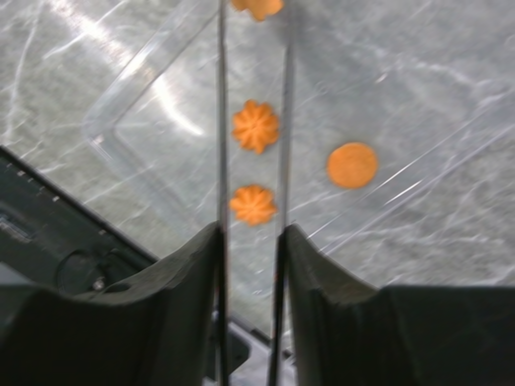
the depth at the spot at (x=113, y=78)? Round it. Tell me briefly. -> About 11 inches.
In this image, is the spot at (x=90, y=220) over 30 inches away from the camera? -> no
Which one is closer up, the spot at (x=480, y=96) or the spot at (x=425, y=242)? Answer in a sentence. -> The spot at (x=480, y=96) is closer to the camera.
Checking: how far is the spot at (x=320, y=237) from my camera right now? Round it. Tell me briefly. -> Around 12 inches.
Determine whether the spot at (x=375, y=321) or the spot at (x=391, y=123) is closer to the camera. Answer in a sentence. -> It looks like the spot at (x=375, y=321) is nearer.
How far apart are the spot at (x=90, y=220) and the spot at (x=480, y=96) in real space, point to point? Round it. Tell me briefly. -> ~15 inches
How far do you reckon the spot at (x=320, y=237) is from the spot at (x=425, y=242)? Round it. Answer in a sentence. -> That's roughly 4 inches.
